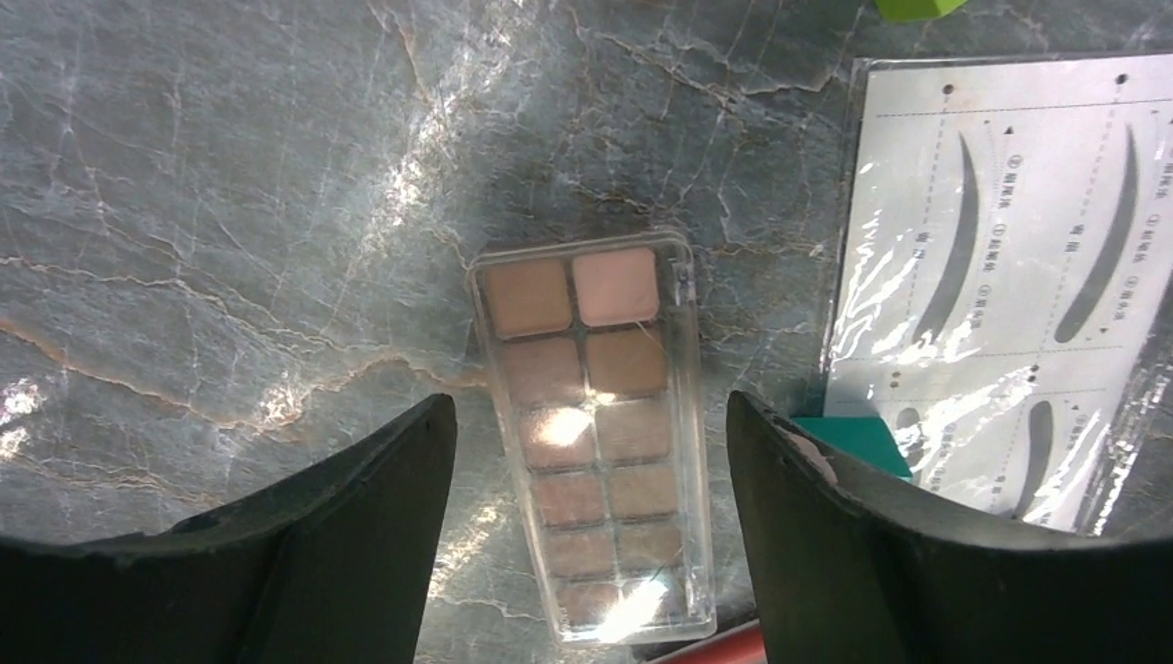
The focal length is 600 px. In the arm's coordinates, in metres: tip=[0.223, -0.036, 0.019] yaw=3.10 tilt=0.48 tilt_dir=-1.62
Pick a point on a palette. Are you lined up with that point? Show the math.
Palette: at (584, 303)
Going straight down, the gripper lands at: (588, 388)
Error right in the image ≈ -0.001 m
Error up in the image ≈ 0.025 m
Image right, in the arm's axes = (cos(yaw), sin(yaw)) = (cos(3.10), sin(3.10)) = (-0.999, 0.042)
Image up, in the arm's axes = (-sin(yaw), cos(yaw)) = (-0.042, -0.999)
Move = error right × image right + error up × image up = -0.001 × (-0.999, 0.042) + 0.025 × (-0.042, -0.999) = (0.000, -0.025) m
Target = tip + move = (0.223, -0.036) + (0.000, -0.025) = (0.223, -0.061) m
Length of the move = √(0.000² + (-0.025)²) = 0.025 m
Lined up (within 0.02 m)? 0.025 ≥ 0.02, so no
